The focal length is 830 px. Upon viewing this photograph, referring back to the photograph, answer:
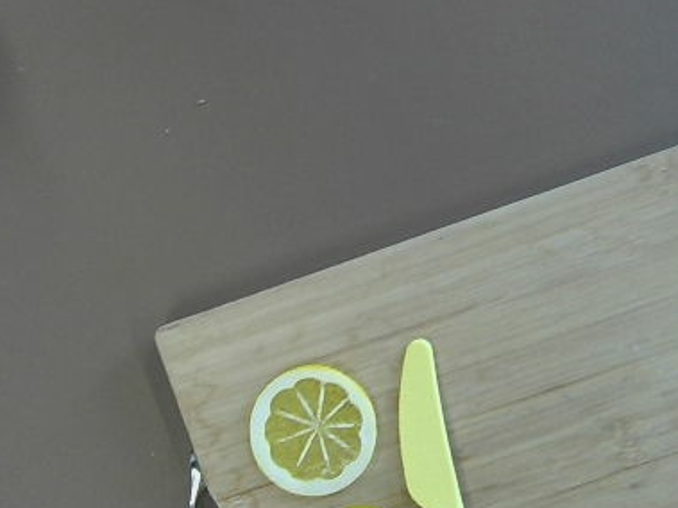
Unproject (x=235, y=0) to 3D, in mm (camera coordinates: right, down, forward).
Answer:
(-51, -124, 402)

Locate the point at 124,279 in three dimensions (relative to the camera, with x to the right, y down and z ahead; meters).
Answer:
(-0.104, 0.013, 0.400)

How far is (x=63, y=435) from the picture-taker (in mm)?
399

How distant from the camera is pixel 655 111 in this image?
401mm

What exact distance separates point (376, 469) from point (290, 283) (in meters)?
0.093

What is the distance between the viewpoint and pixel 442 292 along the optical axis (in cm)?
38.4

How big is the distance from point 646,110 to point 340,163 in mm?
147

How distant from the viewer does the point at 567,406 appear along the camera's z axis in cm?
38.3

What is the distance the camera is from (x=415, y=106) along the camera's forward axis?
40.1 centimetres

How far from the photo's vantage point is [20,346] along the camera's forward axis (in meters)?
0.399

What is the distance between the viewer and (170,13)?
1.318ft

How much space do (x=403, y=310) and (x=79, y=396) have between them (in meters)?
0.161

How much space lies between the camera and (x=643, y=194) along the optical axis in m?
0.386

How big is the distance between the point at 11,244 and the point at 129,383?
9.0cm

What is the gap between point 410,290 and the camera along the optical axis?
1.259ft

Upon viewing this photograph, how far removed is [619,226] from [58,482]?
0.953 ft

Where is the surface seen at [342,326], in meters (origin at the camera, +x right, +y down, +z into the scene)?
(0.002, 0.033, 0.383)

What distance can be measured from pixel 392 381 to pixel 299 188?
0.332 feet
